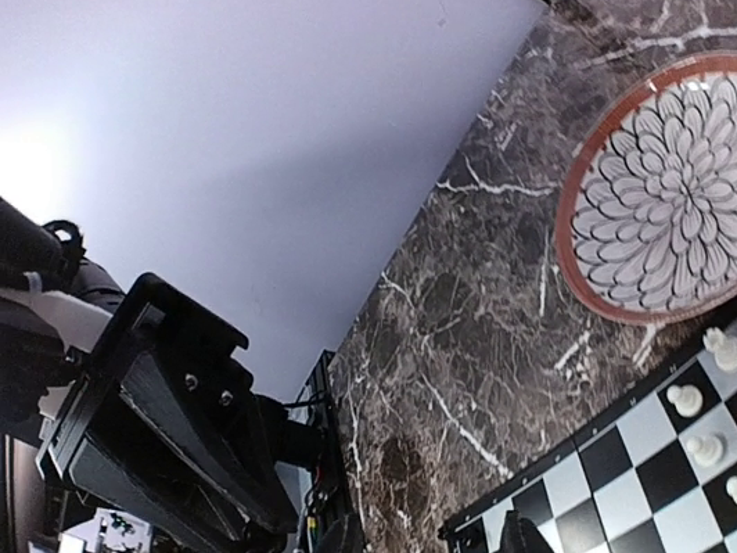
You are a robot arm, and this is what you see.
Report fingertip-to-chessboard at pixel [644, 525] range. 18.2 centimeters
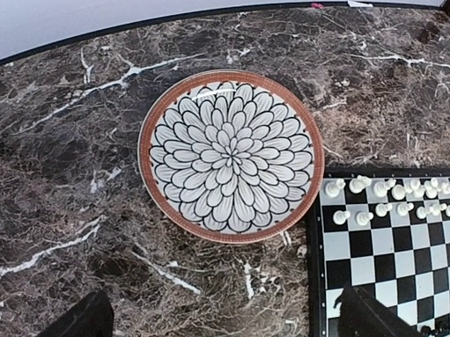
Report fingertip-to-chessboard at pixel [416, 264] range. 33.4 centimeters
